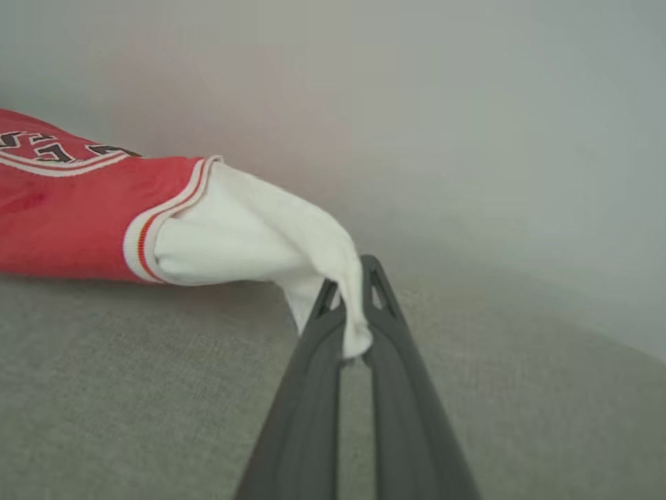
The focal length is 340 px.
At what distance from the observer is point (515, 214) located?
0.37 meters

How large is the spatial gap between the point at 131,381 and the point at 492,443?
200 mm

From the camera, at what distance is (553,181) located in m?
0.33

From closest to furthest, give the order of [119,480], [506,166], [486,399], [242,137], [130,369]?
[119,480] → [130,369] → [486,399] → [506,166] → [242,137]

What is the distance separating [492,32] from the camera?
265 millimetres

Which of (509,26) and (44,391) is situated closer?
(44,391)

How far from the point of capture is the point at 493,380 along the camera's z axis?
221 millimetres

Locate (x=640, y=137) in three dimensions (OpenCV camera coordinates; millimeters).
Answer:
(277, -102, 280)

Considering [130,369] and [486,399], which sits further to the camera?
[486,399]

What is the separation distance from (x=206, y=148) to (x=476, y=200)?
12.88 inches

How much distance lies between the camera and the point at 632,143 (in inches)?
11.21

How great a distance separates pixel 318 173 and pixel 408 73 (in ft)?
0.49

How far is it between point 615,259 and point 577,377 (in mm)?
207

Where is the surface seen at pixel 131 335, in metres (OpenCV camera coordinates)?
(-0.109, 0.046, 0.188)

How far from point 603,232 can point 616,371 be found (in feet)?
0.54

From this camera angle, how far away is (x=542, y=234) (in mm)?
373

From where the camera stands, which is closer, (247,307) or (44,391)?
(44,391)

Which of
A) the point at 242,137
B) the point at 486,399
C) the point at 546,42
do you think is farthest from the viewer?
the point at 242,137

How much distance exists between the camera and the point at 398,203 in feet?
1.31

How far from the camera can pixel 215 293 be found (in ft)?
0.72

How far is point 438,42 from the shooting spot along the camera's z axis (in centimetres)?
28.1

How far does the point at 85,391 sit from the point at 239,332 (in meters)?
0.08

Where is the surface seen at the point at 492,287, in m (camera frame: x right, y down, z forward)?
(0.214, 0.050, 0.444)
